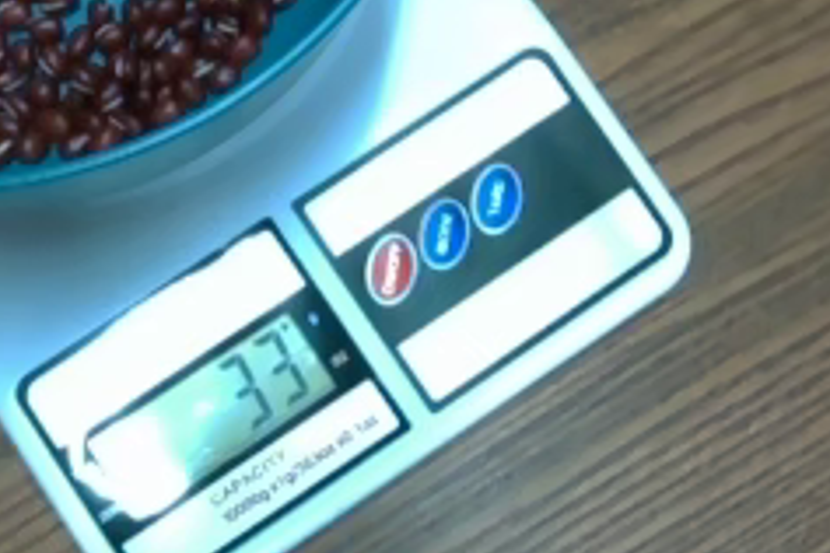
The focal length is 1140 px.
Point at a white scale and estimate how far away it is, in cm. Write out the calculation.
Pixel: (236, 327)
Edges: (3, 426), (579, 66)
Size in pixels = √((579 − 3)² + (426 − 66)²) = 679 px
Actual size ≈ 15.2 cm
Distance from the camera = focal length × actual size / size in pixels = 1140 × 15.2 / 679 = 25.5 cm
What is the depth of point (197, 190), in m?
0.25
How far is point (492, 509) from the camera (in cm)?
25.9
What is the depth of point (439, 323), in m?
0.25
